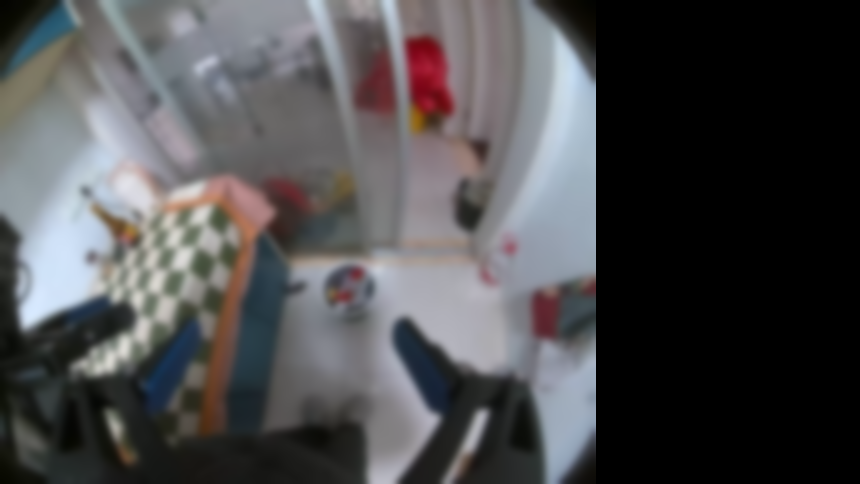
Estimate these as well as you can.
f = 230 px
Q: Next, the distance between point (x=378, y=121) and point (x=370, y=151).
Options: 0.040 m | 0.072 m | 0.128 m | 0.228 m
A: 0.128 m
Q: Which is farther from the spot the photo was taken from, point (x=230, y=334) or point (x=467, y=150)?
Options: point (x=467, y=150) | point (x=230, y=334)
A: point (x=467, y=150)
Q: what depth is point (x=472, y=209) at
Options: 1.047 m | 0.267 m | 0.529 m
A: 1.047 m
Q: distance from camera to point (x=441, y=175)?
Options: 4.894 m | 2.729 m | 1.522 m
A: 1.522 m
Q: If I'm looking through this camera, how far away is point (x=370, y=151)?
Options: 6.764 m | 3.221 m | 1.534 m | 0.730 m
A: 0.730 m
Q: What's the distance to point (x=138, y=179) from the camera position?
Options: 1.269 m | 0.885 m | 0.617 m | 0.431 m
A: 0.617 m
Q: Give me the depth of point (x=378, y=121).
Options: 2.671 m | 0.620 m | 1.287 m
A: 0.620 m
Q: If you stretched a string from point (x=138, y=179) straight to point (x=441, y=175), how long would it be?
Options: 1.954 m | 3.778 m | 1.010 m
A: 1.954 m
